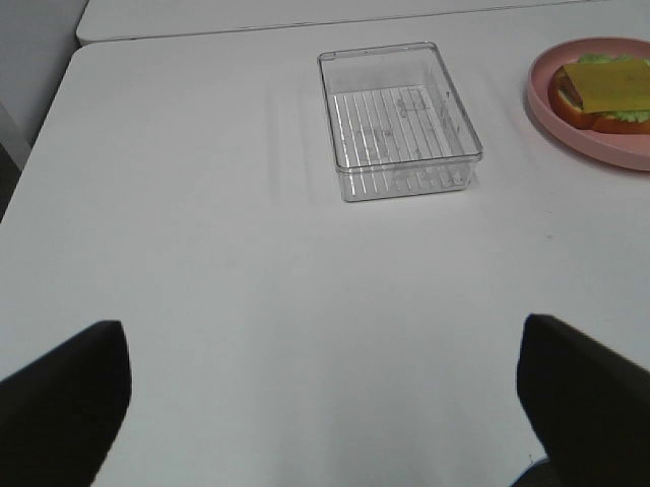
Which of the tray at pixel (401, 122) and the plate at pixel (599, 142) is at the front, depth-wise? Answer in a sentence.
Of the tray at pixel (401, 122) and the plate at pixel (599, 142), the camera is closer to the plate.
